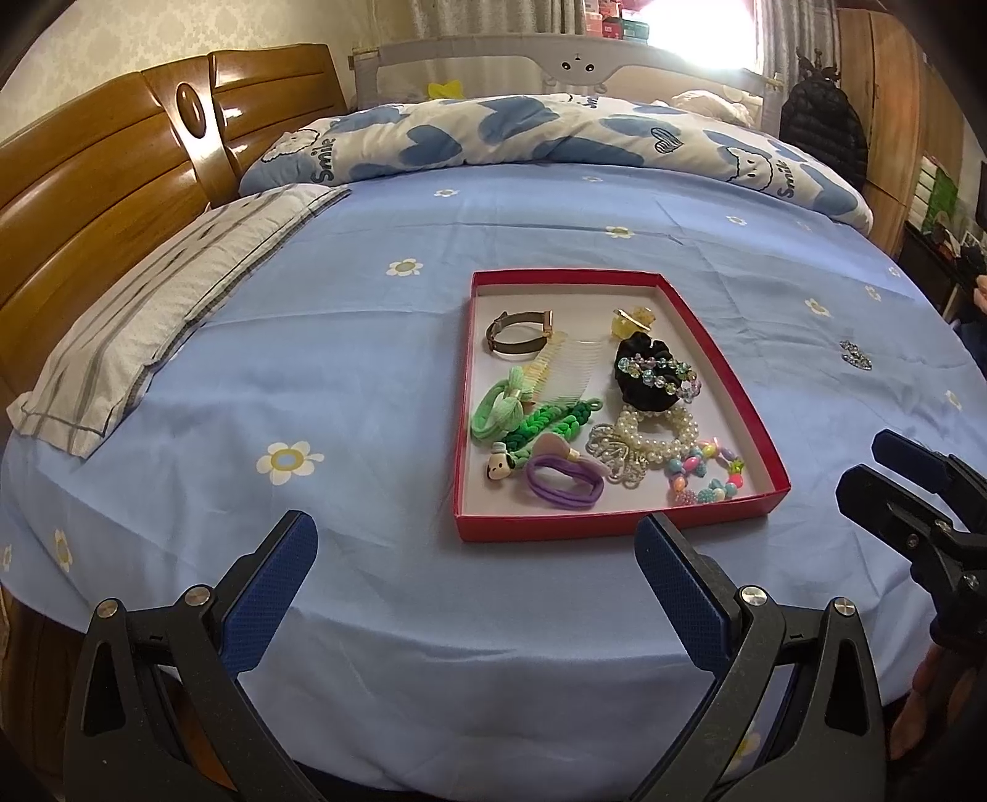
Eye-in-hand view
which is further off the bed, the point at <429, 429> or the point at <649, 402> the point at <649, 402>
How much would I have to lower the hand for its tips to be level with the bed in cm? 8.1 centimeters
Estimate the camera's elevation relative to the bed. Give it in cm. 19.8 centimeters
